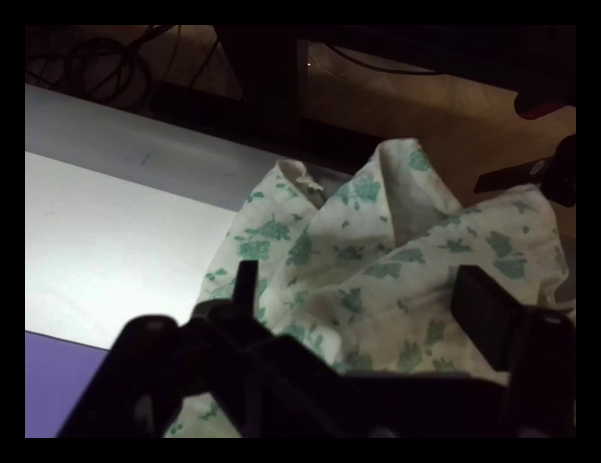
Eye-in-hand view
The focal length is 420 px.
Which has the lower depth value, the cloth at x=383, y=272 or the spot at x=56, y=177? The cloth at x=383, y=272.
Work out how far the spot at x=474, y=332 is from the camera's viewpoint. Around 15.0 centimeters.
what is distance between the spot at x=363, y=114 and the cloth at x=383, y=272 Around 80.0 centimeters.
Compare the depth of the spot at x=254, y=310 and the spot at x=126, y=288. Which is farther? The spot at x=126, y=288.
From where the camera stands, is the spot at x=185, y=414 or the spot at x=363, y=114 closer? The spot at x=185, y=414.
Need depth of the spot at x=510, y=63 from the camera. Around 21.2 centimeters.
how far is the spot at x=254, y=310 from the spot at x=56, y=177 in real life Around 15.2 centimeters.
